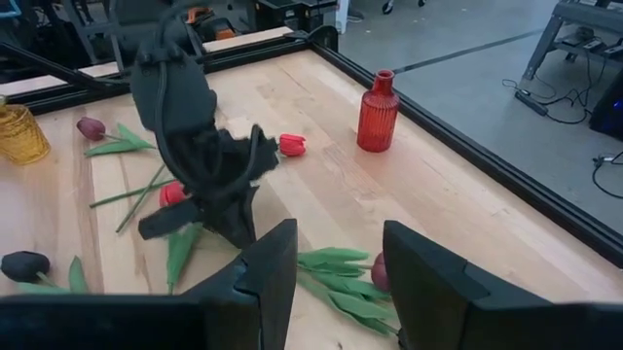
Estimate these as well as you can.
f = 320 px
<question>sideways + vertical offset from gripper axis to the leaf at x=76, y=285
Answer in inches. Number only. Positive means left and up.</question>
<answer>11.0, -7.2</answer>
<question>What side-to-side motion aligns the claw with the red tulip at x=290, y=141 in inches? Number only. Positive means left.</question>
<answer>1.9</answer>
<question>How far is it, along the gripper's heading, from the fingertips to the red tulip at x=290, y=141 in inches? Number only.</question>
<answer>15.8</answer>
<question>Tell me how much farther the gripper must advance to line up with the leaf at x=76, y=285. Answer in inches. Number only.</question>
<answer>7.5</answer>
